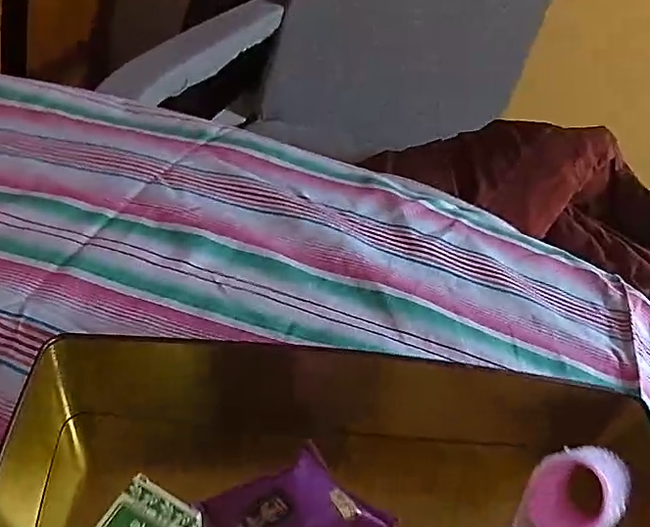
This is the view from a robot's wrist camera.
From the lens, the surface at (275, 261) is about 37 centimetres away.
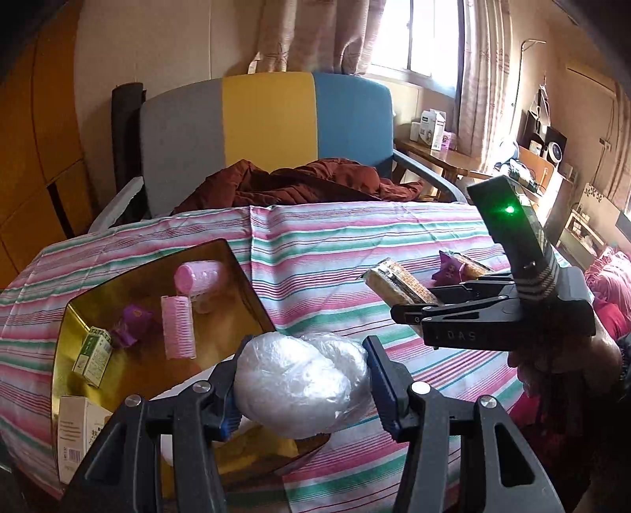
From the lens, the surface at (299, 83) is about 76 centimetres away.
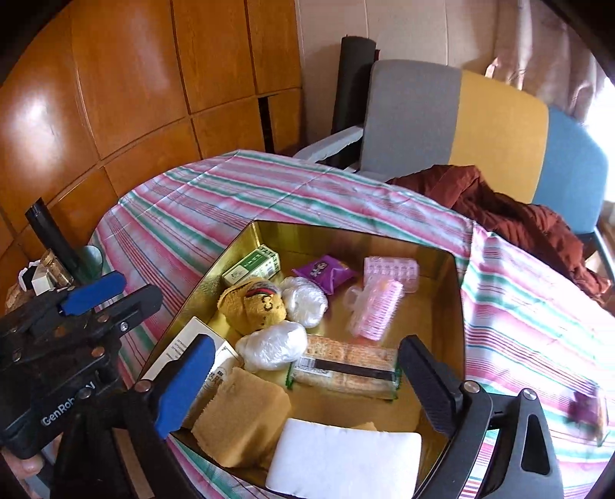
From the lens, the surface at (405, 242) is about 26 centimetres away.
